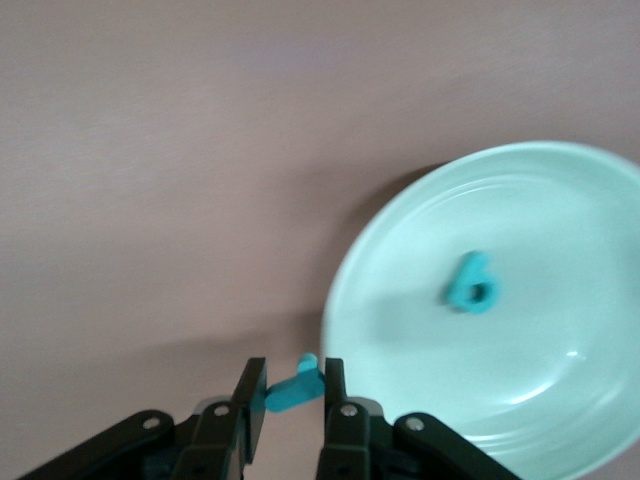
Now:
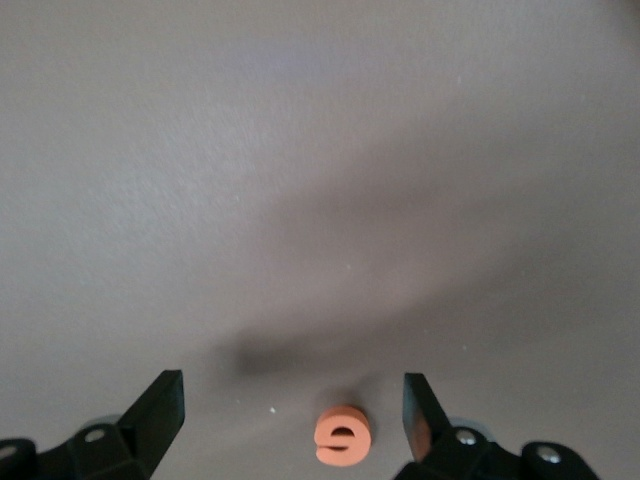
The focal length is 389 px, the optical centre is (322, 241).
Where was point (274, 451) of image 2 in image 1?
out of view
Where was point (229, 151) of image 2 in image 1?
[20, 394]
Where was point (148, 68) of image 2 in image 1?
out of view
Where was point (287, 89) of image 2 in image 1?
[73, 367]
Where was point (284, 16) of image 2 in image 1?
[81, 323]
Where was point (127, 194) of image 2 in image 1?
out of view
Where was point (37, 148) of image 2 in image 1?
out of view
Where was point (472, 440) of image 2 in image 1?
on the gripper
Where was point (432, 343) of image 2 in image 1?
out of view
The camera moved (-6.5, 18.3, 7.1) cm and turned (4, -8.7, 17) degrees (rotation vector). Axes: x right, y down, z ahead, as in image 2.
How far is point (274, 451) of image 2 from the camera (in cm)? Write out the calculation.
Same point in image 1: out of view, so can't triangulate
Depth ≈ 18.1 cm
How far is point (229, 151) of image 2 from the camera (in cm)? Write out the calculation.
Same point in image 1: (20, 394)
Lens distortion: small
Corrected for the turn = (20, 394) rotated by (-4, 8.7, -17) degrees = (152, 480)
Parallax in y = 480 − 151 = 329 px
Pixels from centre = 480 − 241 = 239 px
Depth = (focal length × move down − pixels from centre × move ahead) ÷ parallax = (389 × 18.3 − 239 × 7.1) ÷ 329 = (7118.7 − 1696.9) ÷ 329 = 5421.8 ÷ 329 = 16.5 cm
